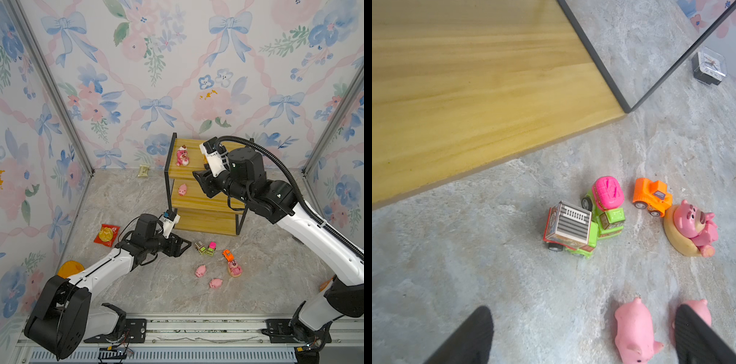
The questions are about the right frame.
Along the gripper's pointing direction, the cars located at [603, 214] lies ahead of the fingertips by 123 millimetres.
The along-axis distance from the fingertips to the orange car located at [651, 196] works out to 165 millimetres.
Looking down the gripper's axis, the fingertips are behind the floor pigs located at [637, 331] by 63 millimetres.
The lateral offset of the orange car located at [651, 196] from the gripper fingertips is 76 millimetres right.
